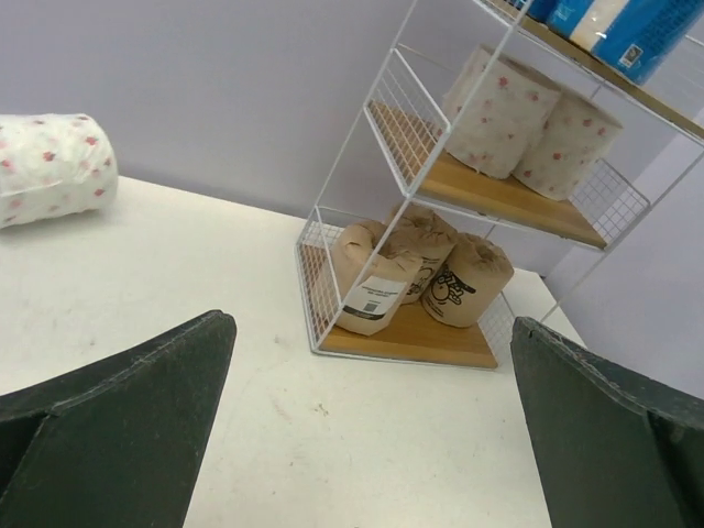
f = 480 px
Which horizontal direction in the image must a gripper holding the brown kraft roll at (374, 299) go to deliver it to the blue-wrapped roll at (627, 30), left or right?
Right.
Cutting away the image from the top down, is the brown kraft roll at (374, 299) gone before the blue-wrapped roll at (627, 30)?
No.
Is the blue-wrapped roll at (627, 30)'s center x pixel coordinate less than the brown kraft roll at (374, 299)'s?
No.
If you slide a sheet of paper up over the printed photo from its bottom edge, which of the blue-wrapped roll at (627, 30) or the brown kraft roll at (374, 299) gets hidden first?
The brown kraft roll.
